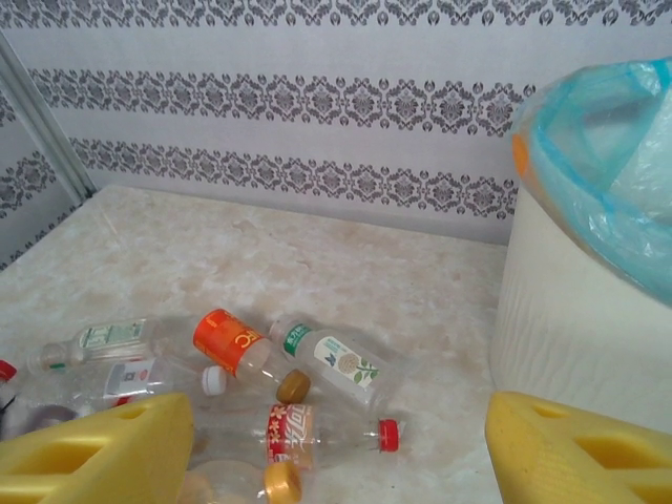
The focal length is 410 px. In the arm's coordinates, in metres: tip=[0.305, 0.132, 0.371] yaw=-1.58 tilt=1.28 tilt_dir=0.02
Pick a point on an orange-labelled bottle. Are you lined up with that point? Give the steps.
Orange-labelled bottle: at (225, 339)
Going straight down, the gripper lands: below the picture
Offset right in the picture ≈ -0.160 m
Offset up in the picture ≈ 0.246 m
Picture right, in the arm's axes = (cos(yaw), sin(yaw)) = (cos(-1.58), sin(-1.58)) = (-0.009, -1.000)
Picture up, in the arm's axes = (-sin(yaw), cos(yaw)) = (1.000, -0.009)
Move = offset right × picture right + offset up × picture up = -0.160 × (-0.009, -1.000) + 0.246 × (1.000, -0.009) = (0.247, 0.158) m
New position = tip + move = (0.305, 0.132) + (0.247, 0.158) = (0.552, 0.290) m
Distance to move = √(0.247² + 0.158²) = 0.293 m
Lined up (within 0.02 m)? 0.293 ≥ 0.02, so no
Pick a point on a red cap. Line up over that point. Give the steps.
Red cap: at (389, 436)
Going straight down, the gripper lands: below the picture
Offset right in the picture ≈ 0.019 m
Offset up in the picture ≈ 0.133 m
Picture right, in the arm's axes = (cos(yaw), sin(yaw)) = (cos(-1.58), sin(-1.58)) = (-0.009, -1.000)
Picture up, in the arm's axes = (-sin(yaw), cos(yaw)) = (1.000, -0.009)
Move = offset right × picture right + offset up × picture up = 0.019 × (-0.009, -1.000) + 0.133 × (1.000, -0.009) = (0.133, -0.020) m
New position = tip + move = (0.305, 0.132) + (0.133, -0.020) = (0.438, 0.112) m
Distance to move = √(0.133² + (-0.020)²) = 0.134 m
Lined up before moving (within 0.02 m)? 0.134 ≥ 0.02, so no
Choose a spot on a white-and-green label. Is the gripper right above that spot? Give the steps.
White-and-green label: at (336, 362)
Going straight down, the gripper lands: below the picture
Offset right in the picture ≈ -0.030 m
Offset up in the picture ≈ 0.208 m
Picture right, in the arm's axes = (cos(yaw), sin(yaw)) = (cos(-1.58), sin(-1.58)) = (-0.009, -1.000)
Picture up, in the arm's axes = (-sin(yaw), cos(yaw)) = (1.000, -0.009)
Move = offset right × picture right + offset up × picture up = -0.030 × (-0.009, -1.000) + 0.208 × (1.000, -0.009) = (0.208, 0.028) m
New position = tip + move = (0.305, 0.132) + (0.208, 0.028) = (0.513, 0.160) m
Distance to move = √(0.208² + 0.028²) = 0.210 m
Lined up (within 0.02 m)? 0.210 ≥ 0.02, so no
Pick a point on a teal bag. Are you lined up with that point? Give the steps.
Teal bag: at (618, 159)
Going straight down, the gripper lands: below the picture
Offset right in the picture ≈ 0.258 m
Offset up in the picture ≈ 0.303 m
Picture right, in the arm's axes = (cos(yaw), sin(yaw)) = (cos(-1.58), sin(-1.58)) = (-0.009, -1.000)
Picture up, in the arm's axes = (-sin(yaw), cos(yaw)) = (1.000, -0.009)
Move = offset right × picture right + offset up × picture up = 0.258 × (-0.009, -1.000) + 0.303 × (1.000, -0.009) = (0.301, -0.261) m
New position = tip + move = (0.305, 0.132) + (0.301, -0.261) = (0.606, -0.129) m
Distance to move = √(0.301² + (-0.261)²) = 0.398 m
Lined up (within 0.02 m)? 0.398 ≥ 0.02, so no
